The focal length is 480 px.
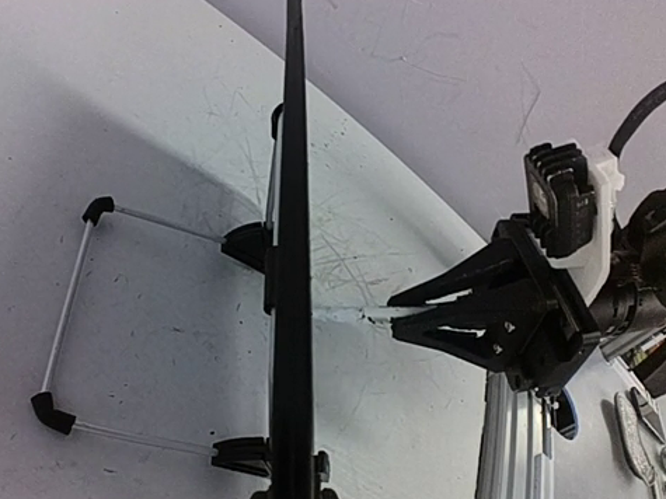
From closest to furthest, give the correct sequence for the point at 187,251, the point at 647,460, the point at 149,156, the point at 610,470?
the point at 187,251 < the point at 149,156 < the point at 610,470 < the point at 647,460

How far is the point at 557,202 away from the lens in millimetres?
195

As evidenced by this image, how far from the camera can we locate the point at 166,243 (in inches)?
12.67

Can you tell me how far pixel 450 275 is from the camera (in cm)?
26.4

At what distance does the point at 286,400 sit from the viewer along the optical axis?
3.12 inches

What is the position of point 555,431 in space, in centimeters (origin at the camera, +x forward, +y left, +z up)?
(50.2, -27.0, -21.3)

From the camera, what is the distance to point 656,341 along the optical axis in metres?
1.016

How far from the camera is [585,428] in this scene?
56.7 centimetres

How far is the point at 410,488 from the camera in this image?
0.320 m

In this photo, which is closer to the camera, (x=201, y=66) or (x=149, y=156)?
(x=149, y=156)

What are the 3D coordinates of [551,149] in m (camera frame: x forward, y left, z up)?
(0.203, -0.102, 0.047)

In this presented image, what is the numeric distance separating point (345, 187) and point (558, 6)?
39.9 centimetres

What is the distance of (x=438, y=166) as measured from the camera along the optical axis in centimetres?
71.0

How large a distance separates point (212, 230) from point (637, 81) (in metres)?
0.609

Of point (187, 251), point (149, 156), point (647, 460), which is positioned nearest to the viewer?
point (187, 251)

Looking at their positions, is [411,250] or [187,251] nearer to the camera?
[187,251]

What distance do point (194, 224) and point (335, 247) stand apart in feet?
0.478

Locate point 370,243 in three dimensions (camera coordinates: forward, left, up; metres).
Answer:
(0.492, -0.039, 0.007)

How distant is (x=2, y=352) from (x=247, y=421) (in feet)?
0.492

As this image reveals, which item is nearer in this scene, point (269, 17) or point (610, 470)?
point (610, 470)

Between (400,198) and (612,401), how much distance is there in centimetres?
51.3

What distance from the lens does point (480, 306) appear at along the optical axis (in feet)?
0.806

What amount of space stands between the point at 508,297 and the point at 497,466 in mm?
230
